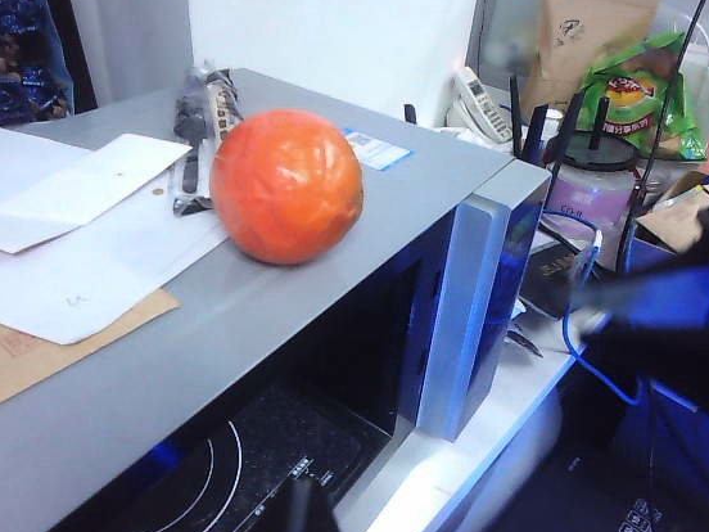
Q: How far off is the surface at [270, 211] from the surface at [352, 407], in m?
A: About 0.287 metres apart.
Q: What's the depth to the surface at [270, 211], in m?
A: Around 0.267 metres.
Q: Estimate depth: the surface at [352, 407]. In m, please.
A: 0.509 metres or so.
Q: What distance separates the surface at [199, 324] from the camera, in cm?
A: Somewhere near 26.9 centimetres.
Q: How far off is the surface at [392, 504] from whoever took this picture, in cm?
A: Estimated at 48.4 centimetres.
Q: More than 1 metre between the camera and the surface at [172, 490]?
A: no
